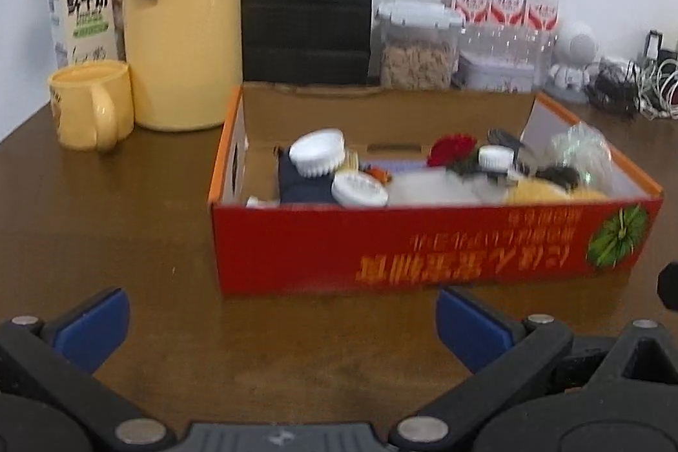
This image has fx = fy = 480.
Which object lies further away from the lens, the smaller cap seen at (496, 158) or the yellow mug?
the yellow mug
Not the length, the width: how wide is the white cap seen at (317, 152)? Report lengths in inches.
about 1.6in
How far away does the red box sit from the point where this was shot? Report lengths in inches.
about 11.0in
